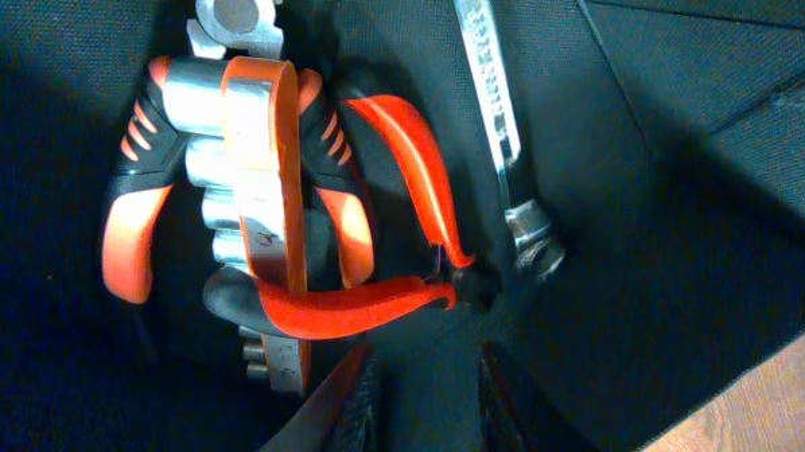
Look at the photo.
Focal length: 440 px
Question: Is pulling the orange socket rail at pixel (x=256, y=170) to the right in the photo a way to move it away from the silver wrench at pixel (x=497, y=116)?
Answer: no

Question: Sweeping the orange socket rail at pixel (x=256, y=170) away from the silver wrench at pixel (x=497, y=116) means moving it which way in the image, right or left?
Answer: left

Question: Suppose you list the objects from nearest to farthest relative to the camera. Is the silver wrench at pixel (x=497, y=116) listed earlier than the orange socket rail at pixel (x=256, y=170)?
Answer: no

